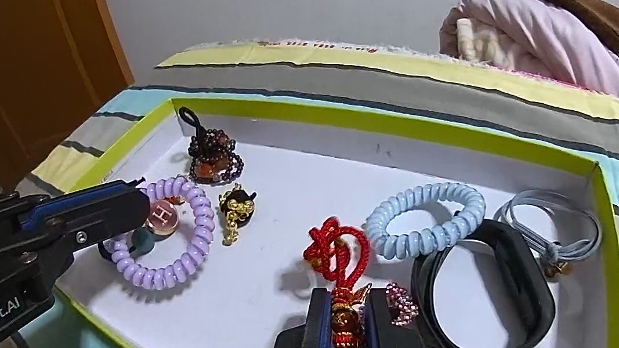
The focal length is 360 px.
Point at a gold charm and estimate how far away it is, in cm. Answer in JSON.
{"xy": [236, 205], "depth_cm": 17.1}
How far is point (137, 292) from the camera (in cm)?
15.6
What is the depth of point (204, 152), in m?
0.20
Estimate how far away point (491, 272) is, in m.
0.15
